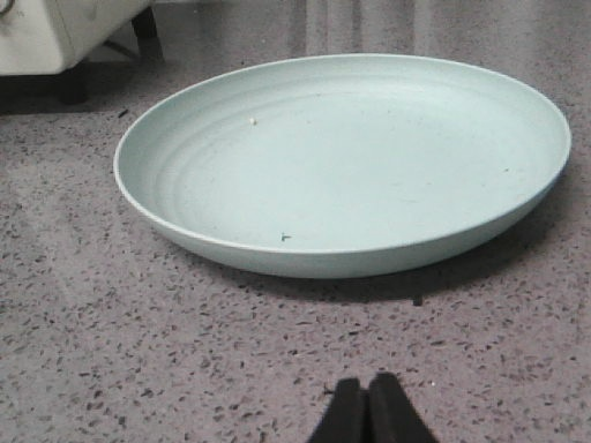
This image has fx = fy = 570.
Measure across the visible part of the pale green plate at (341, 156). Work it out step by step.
True span ~ 18.1 cm
Opposite edges: (113, 166), (565, 166)
Span in the image = 565 - 113 = 452 px
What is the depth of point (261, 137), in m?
0.309
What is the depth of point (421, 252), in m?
0.190
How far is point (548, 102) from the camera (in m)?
0.269
